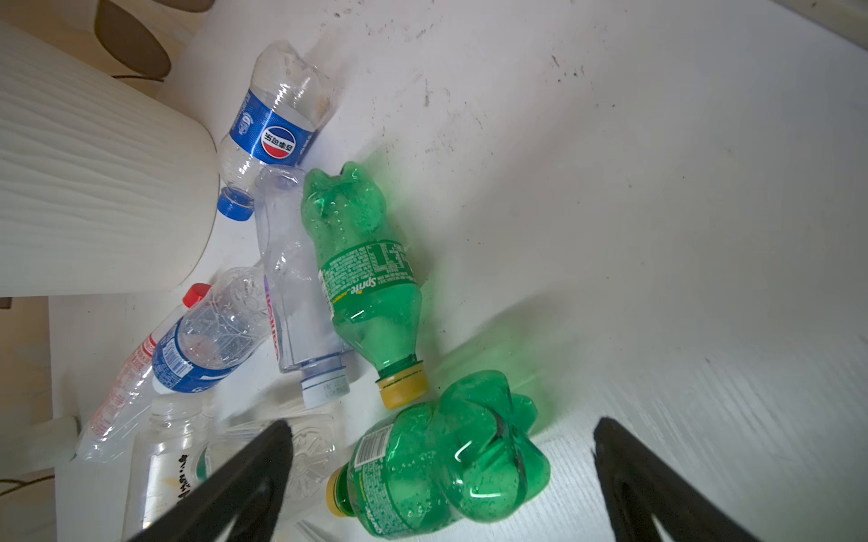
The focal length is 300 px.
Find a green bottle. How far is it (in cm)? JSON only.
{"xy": [366, 273], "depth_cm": 18.4}
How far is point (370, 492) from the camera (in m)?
0.164
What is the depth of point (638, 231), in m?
0.171
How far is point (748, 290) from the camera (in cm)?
14.9
